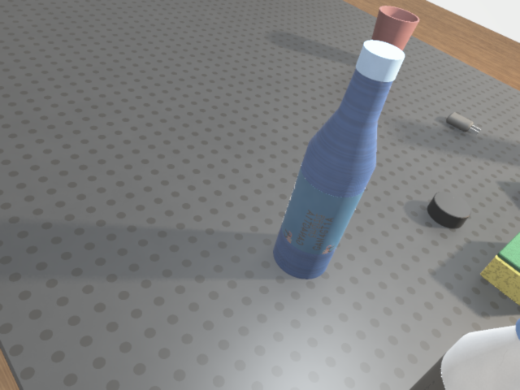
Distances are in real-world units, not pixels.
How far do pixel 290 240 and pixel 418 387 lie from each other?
0.544ft

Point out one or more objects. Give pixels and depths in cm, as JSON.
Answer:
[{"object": "cylinder", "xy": [448, 210], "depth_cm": 52.7}, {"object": "bottle", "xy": [336, 167], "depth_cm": 33.6}]

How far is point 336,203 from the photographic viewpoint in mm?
358

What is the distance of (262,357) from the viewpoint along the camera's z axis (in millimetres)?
358

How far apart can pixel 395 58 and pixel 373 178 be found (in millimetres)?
308

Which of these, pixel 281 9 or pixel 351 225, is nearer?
pixel 351 225

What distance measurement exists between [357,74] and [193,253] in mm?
234

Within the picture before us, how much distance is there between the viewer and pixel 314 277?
43.1 cm

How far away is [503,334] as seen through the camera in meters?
0.236

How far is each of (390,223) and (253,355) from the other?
0.253 meters

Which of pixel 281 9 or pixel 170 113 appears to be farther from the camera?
pixel 281 9

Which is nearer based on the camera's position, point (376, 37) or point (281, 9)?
point (376, 37)

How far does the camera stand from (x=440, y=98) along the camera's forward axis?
825 millimetres

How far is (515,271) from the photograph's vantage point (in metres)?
0.450

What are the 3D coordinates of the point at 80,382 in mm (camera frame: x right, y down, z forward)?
(-134, 140, 315)

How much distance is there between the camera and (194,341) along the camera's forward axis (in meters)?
0.357

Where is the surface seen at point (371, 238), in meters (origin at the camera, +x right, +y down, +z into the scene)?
(0.131, 0.051, 0.493)

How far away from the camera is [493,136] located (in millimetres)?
748
